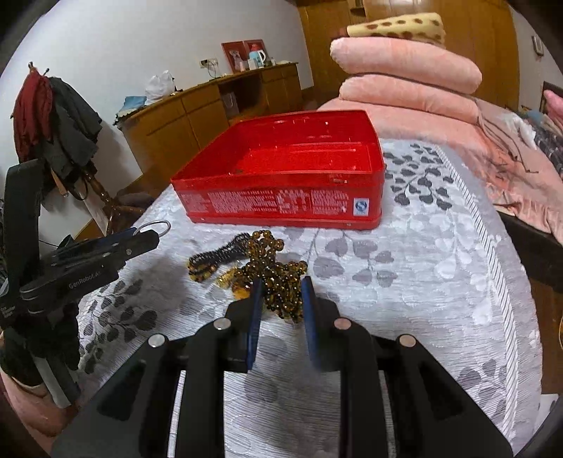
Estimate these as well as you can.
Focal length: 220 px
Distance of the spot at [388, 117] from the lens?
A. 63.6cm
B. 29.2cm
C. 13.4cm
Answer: A.
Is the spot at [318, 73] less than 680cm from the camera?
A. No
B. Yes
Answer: B.
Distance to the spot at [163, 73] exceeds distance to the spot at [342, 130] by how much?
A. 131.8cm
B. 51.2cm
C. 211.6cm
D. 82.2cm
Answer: D.
